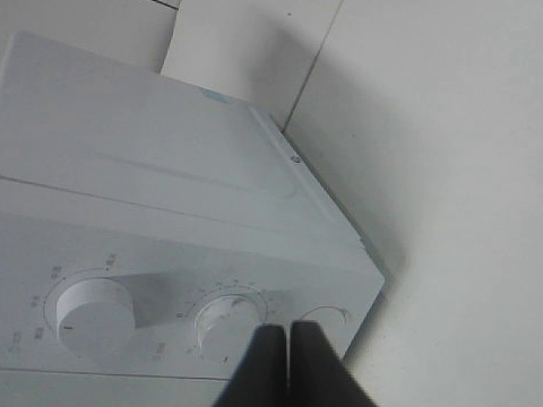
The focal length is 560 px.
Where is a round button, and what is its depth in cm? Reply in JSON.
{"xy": [95, 311], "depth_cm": 27.6}
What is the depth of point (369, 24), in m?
0.473
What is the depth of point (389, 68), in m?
0.429
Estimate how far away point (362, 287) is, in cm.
33.8
